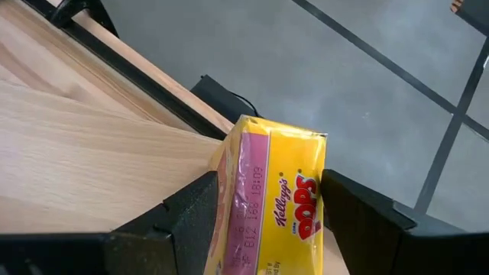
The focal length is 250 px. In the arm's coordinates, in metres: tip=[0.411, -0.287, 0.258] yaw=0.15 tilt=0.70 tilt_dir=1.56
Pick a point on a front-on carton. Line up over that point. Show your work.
Front-on carton: at (279, 202)
Spot straight below the gripper: (273, 180)
Error right in the image ≈ 0.001 m
Error up in the image ≈ -0.010 m
Image right, in the arm's axes = (cos(yaw), sin(yaw)) = (cos(0.15), sin(0.15)) = (0.989, 0.149)
Image up, in the arm's axes = (-sin(yaw), cos(yaw)) = (-0.149, 0.989)
Move = error right * image right + error up * image up = 0.001 * (0.989, 0.149) + (-0.010) * (-0.149, 0.989) = (0.002, -0.010) m
Target = tip + move = (0.411, -0.287) + (0.002, -0.010) = (0.413, -0.297) m
Length of the move = sqrt(0.002^2 + (-0.010)^2) = 0.010 m
Lined up already (within 0.02 m)? 0.010 < 0.02, so yes
